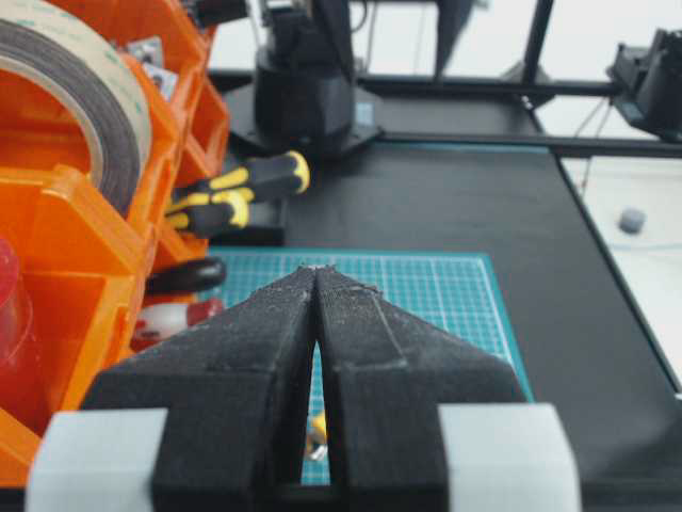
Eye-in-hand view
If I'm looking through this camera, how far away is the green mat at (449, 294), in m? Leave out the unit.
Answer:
0.635
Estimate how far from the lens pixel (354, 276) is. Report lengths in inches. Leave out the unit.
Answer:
25.4
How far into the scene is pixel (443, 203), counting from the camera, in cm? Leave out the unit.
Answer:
75.3
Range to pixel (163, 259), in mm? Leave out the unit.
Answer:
393
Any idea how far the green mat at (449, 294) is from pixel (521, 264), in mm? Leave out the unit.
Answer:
96
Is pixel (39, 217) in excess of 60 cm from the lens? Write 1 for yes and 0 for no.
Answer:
0
